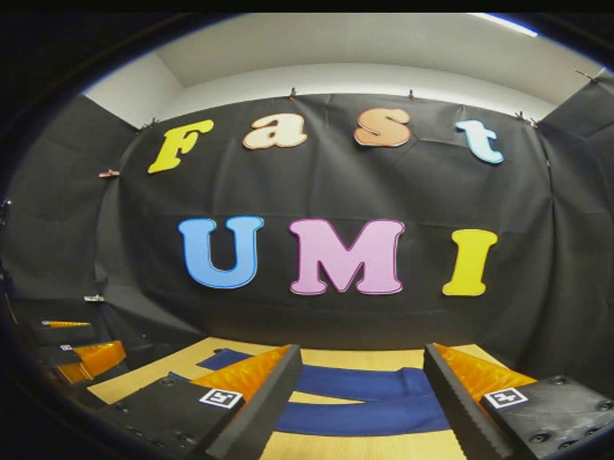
- Roughly how far is the spot at pixel x=261, y=279 from the spot at pixel x=290, y=177 in the actual scene? In cm, please.
- Somewhere around 39.1 centimetres.
- what depth is the spot at pixel x=187, y=164 at
In cm, please.
- Looks like 79.6 centimetres.
- The spot at pixel x=261, y=279 is how far from the camera? In cm, please.
- It's about 80.0 centimetres away.
- How far into the scene is the spot at pixel x=516, y=365, counting from the camera? In cm, please.
- The camera is 59.0 centimetres from the spot at pixel x=516, y=365.
- I'm wondering how far the spot at pixel x=516, y=365 is from the spot at pixel x=491, y=344. In cm, please.
- roughly 20.7 centimetres
- How far back from the lens is the spot at pixel x=290, y=177? In cm, please.
- It's roughly 80.9 centimetres from the lens.
- How far into the scene is the spot at pixel x=315, y=123, counting from the camera? In cm, please.
- I'd estimate 79.5 centimetres.
